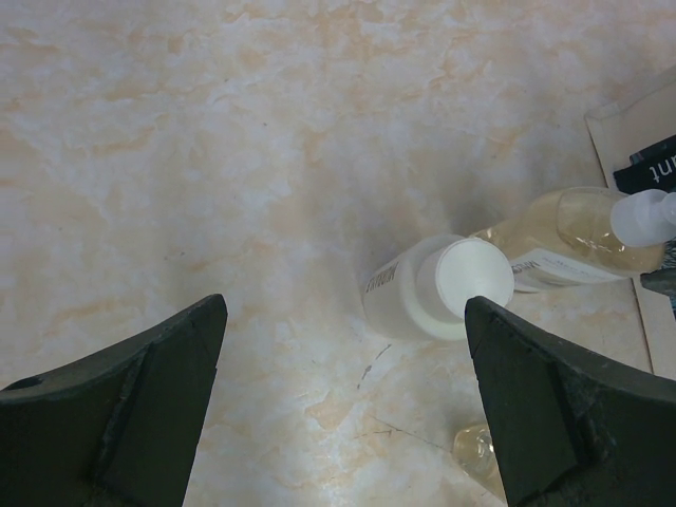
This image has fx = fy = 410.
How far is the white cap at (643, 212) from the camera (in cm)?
23.1
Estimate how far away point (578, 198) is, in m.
0.26
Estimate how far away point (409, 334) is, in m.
0.29
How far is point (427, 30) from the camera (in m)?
0.44
